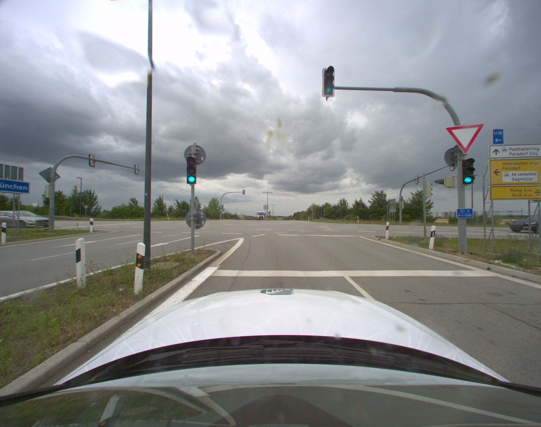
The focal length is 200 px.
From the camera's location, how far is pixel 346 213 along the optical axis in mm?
44964

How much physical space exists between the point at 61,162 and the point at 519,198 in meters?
26.6

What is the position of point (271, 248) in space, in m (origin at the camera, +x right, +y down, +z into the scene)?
(-0.14, 1.55, 8.86)

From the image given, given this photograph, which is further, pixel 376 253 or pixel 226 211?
pixel 226 211

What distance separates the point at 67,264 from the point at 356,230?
58.4 ft

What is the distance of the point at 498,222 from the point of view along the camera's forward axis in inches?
1229

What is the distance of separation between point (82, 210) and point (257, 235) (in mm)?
43558

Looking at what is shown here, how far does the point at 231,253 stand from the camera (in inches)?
299

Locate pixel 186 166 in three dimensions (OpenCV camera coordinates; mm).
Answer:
(-2948, -1517, 6764)

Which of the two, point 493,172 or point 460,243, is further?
point 460,243

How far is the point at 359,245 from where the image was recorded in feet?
31.0

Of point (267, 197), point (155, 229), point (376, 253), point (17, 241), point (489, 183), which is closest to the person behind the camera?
point (376, 253)

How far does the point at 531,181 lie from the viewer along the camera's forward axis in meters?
8.35

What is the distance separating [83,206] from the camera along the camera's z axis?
1296 inches

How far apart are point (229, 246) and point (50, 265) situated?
216 inches

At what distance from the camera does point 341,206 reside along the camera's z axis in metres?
46.6

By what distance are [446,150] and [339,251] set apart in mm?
5663

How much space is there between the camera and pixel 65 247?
9012mm

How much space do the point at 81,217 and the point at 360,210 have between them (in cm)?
5430

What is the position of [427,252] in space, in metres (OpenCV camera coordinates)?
(5.83, 1.50, 7.73)

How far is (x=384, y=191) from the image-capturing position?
4213 cm

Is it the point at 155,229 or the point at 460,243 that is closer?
the point at 460,243

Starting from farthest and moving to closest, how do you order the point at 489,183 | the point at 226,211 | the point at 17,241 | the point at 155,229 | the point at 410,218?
the point at 226,211 → the point at 410,218 → the point at 155,229 → the point at 17,241 → the point at 489,183
